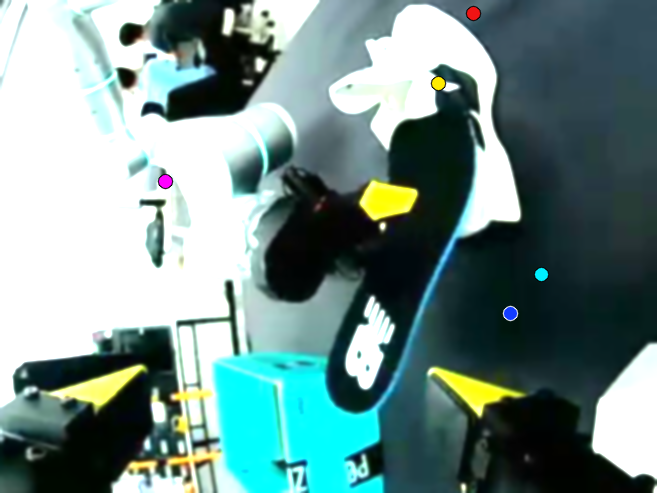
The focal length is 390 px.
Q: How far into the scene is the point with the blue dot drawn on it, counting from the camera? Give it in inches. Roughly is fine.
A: About 14 in
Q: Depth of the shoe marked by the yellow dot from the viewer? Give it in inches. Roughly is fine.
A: About 13 in
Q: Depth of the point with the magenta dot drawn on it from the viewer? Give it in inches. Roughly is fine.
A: About 109 in
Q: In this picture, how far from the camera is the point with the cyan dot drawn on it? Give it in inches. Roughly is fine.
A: About 13 in
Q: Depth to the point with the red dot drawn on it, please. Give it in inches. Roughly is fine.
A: About 15 in
